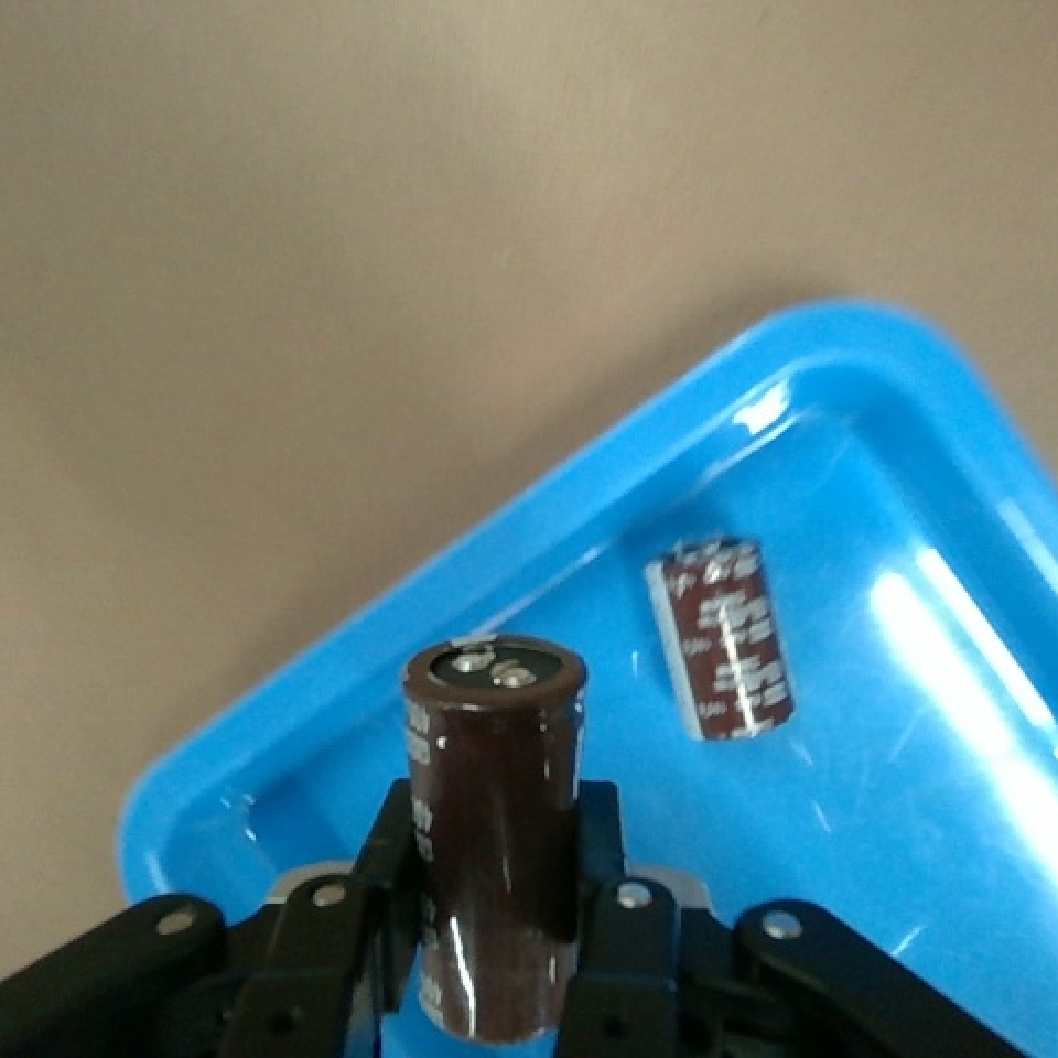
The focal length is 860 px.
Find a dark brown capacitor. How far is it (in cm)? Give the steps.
Position in the image: (492, 699)
Edge pixels: (417, 839), (574, 839)
Span in the image = 574 − 417 = 157 px
True span ≈ 2.4 cm
Depth = focal length × true span / span in the image = 860 × 2.4 / 157 = 13.1 cm
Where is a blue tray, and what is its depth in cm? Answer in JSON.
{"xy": [1001, 781], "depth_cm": 23.0}
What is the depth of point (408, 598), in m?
0.214
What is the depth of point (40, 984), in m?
0.098
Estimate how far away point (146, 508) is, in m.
0.258
